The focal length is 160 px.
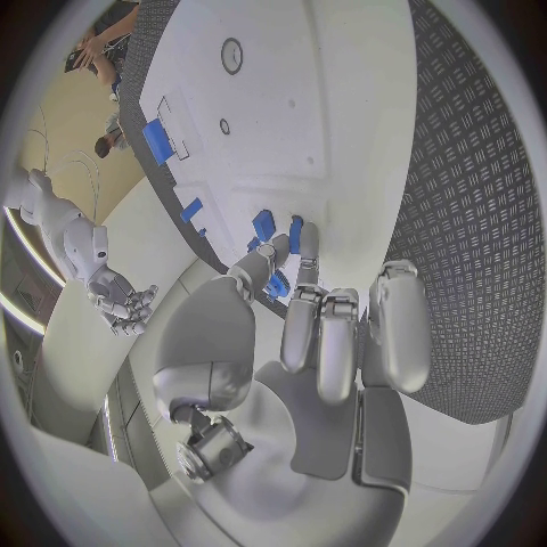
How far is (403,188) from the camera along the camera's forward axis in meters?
0.065

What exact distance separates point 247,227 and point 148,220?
41.05 inches

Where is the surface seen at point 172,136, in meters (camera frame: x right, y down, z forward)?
(-0.129, -0.136, 0.138)

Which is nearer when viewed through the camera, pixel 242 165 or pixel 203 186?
pixel 242 165

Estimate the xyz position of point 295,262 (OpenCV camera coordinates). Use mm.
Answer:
(24, -9, 180)

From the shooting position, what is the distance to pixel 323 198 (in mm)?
103

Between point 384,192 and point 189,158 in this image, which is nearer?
point 384,192

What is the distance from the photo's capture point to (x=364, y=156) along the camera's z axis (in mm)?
69

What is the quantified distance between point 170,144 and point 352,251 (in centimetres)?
27.1

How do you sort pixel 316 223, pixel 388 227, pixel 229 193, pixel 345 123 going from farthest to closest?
pixel 229 193 > pixel 316 223 > pixel 388 227 > pixel 345 123

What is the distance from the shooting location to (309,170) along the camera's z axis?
9.2 centimetres

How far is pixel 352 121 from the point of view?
0.061m

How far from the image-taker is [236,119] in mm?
95

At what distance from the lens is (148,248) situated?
2.534 ft

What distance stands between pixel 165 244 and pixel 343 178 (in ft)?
3.610

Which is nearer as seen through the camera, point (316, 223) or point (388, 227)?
point (388, 227)

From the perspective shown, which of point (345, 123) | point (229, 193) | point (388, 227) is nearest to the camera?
point (345, 123)

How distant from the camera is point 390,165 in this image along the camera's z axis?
6.3 centimetres

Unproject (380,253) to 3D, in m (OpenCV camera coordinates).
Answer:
(0.081, -0.012, 0.102)

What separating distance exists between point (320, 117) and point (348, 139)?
0.018m

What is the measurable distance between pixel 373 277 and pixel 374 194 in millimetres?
65

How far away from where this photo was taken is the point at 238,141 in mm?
110
